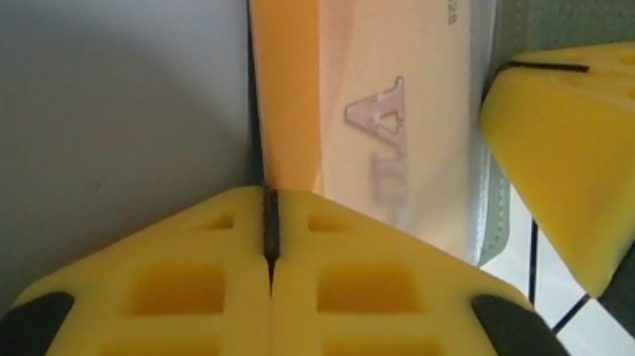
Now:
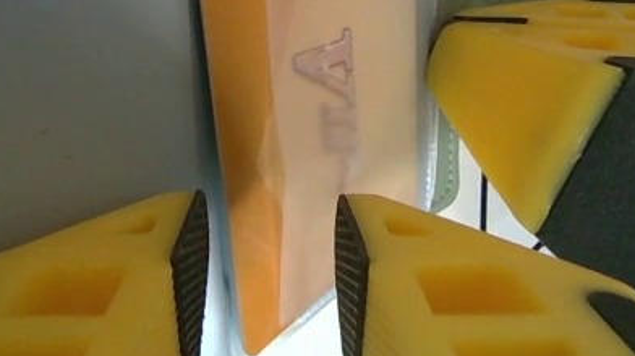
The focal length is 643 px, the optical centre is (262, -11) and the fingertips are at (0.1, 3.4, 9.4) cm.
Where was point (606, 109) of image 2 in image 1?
out of view
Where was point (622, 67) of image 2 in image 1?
out of view
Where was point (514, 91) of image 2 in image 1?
[575, 146]
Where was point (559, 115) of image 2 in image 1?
[626, 177]
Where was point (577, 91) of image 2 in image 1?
out of view
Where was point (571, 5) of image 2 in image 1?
[634, 52]
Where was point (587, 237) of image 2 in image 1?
out of view
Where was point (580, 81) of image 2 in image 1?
out of view
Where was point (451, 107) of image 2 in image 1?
[505, 158]
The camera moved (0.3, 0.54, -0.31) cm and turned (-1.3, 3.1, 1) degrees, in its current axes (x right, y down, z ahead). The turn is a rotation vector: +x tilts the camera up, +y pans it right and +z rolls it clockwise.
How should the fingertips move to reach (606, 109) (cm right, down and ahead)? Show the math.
Match in image 1: out of view, so can't triangulate
Estimated depth ≈ 10.7 cm
Right of the camera = (x - centre x) · depth / focal length = (606 - 262) · 10.7 / 643 = 5.7 cm
Down from the camera = (y - centre y) · depth / focal length = (109 - (-11)) · 10.7 / 643 = 2.0 cm
From the fingertips = (right, down, depth) - fingertips = (5.7, 2.0, 10.7) - (0.1, 3.4, 9.4) = (5.6, -1.4, 1.3) cm
Would the fingertips close on that exact spot? no
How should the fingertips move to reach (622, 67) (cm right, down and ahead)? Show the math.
Match in image 1: out of view, so can't triangulate
Estimated depth ≈ 10.5 cm
Right of the camera = (x - centre x) · depth / focal length = (622 - 262) · 10.5 / 643 = 5.9 cm
Down from the camera = (y - centre y) · depth / focal length = (67 - (-11)) · 10.5 / 643 = 1.3 cm
From the fingertips = (right, down, depth) - fingertips = (5.9, 1.3, 10.5) - (0.1, 3.4, 9.4) = (5.8, -2.1, 1.1) cm
Would the fingertips close on that exact spot? no
